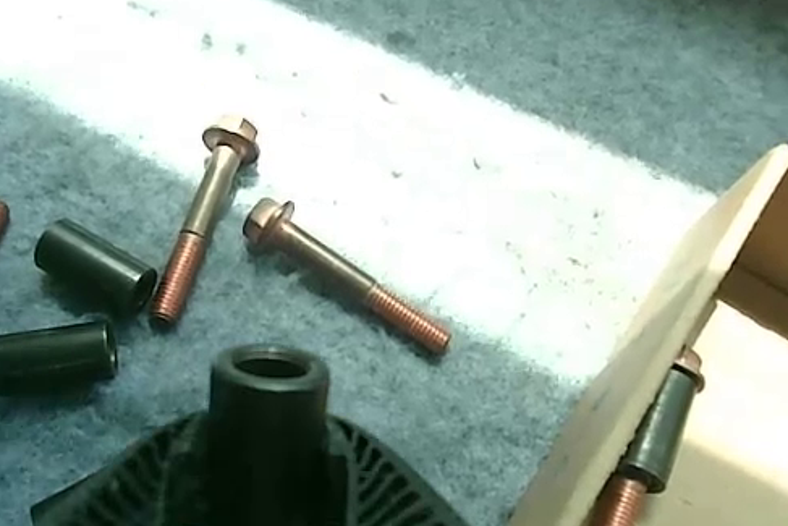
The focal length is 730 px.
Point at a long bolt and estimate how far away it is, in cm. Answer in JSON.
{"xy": [269, 227], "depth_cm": 23.0}
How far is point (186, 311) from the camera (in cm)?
23.1
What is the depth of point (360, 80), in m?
0.277
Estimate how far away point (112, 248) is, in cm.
22.5
